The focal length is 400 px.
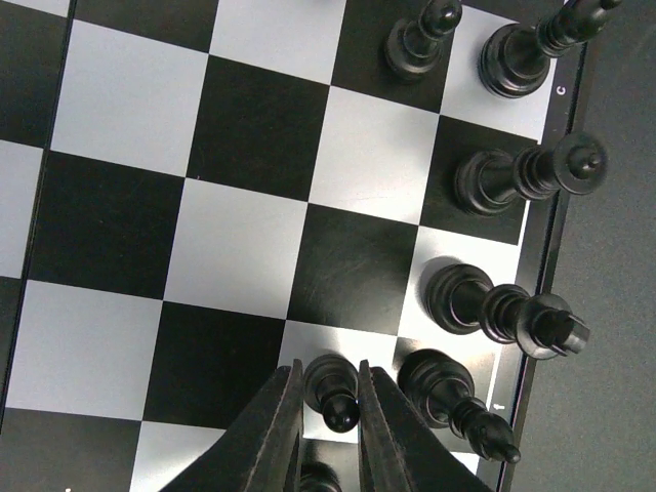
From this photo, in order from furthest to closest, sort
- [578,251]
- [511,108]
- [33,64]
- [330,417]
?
[578,251]
[511,108]
[33,64]
[330,417]

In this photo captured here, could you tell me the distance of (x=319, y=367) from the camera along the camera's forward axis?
0.095 m

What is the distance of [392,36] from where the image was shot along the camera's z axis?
10.4cm

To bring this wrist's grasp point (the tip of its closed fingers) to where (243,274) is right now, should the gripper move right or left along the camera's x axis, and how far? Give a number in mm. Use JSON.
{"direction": "left", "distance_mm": 23}

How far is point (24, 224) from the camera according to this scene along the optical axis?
94 mm

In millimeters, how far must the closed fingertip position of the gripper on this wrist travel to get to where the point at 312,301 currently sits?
23

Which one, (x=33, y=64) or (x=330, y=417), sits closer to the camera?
(x=330, y=417)

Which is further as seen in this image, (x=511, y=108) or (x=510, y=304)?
(x=511, y=108)

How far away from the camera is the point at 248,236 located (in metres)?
0.104

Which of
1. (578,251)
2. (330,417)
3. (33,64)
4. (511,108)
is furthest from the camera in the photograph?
(578,251)

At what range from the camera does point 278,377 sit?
0.258 feet

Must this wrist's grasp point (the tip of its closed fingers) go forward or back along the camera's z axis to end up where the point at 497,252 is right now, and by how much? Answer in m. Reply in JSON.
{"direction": "forward", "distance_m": 0.021}

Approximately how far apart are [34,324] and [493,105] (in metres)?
0.134

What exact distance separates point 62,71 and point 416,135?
9.0 cm

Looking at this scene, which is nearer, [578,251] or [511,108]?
[511,108]

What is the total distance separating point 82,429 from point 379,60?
122mm

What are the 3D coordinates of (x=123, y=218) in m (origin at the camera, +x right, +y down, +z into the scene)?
(-0.051, -0.007, 0.098)

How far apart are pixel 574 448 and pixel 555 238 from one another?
8.0cm

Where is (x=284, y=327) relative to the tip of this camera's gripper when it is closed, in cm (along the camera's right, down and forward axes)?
(-1.3, -1.2, 1.1)

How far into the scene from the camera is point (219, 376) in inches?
4.10

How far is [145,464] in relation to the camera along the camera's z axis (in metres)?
0.102

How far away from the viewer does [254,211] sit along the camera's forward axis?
0.104 metres

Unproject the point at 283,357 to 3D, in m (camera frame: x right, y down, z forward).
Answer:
(-0.012, 0.029, 0.107)

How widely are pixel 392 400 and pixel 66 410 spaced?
83mm

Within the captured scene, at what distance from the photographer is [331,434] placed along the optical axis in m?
0.062

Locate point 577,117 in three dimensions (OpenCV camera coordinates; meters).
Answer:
(0.074, -0.039, 0.119)

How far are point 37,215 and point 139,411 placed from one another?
54mm
